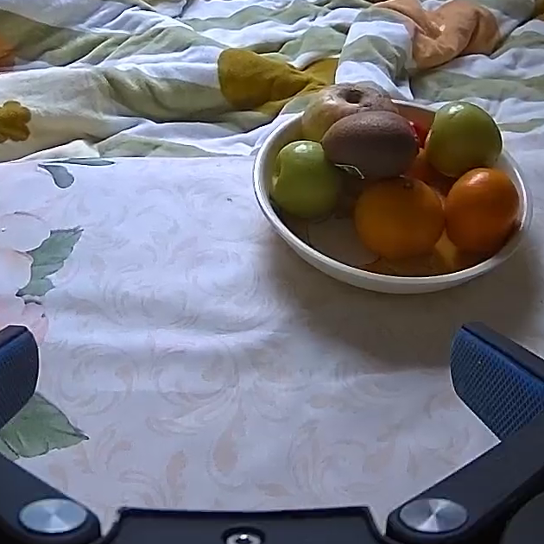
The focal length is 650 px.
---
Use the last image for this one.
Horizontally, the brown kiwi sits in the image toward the right.
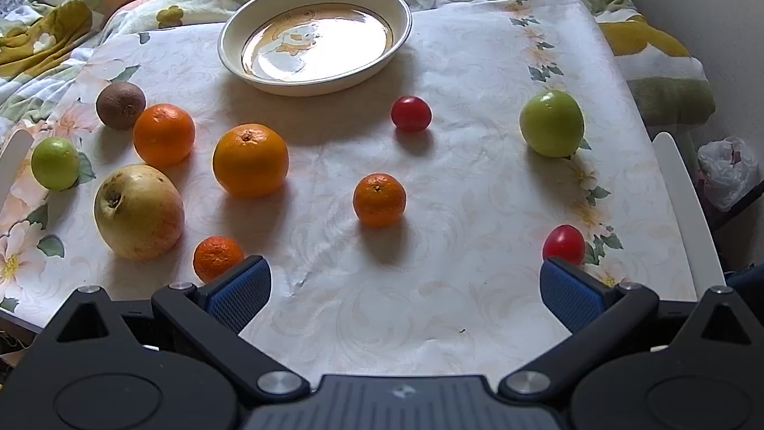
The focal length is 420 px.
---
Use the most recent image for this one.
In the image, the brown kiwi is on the left.
